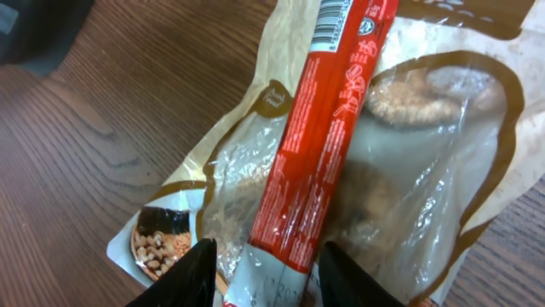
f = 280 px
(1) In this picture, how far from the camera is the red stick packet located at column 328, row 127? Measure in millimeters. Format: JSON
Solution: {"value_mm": 106}
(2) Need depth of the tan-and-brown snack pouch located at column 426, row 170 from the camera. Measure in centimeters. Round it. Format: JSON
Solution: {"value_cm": 10}
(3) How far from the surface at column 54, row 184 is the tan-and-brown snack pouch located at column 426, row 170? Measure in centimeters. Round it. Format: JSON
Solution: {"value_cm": 28}
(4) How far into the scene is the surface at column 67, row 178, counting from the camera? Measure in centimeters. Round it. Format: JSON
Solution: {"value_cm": 23}
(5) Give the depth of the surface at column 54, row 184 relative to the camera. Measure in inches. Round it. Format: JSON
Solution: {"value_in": 9}
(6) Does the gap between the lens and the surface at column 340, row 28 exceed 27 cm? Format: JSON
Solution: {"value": false}
